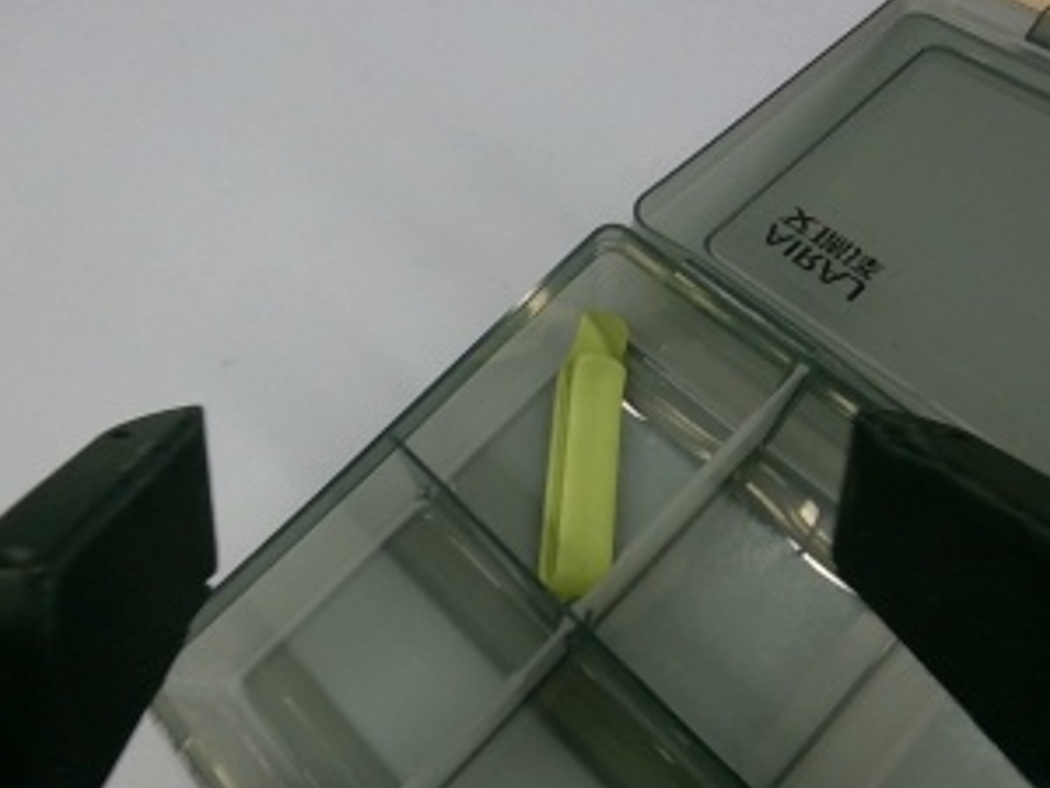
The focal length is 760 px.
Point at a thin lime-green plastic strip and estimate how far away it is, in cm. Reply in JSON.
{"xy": [579, 541], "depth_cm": 16.3}
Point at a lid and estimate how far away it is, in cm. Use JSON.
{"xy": [943, 204], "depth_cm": 18.3}
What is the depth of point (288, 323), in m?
0.209
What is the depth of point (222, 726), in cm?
16.8
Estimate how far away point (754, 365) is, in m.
0.158
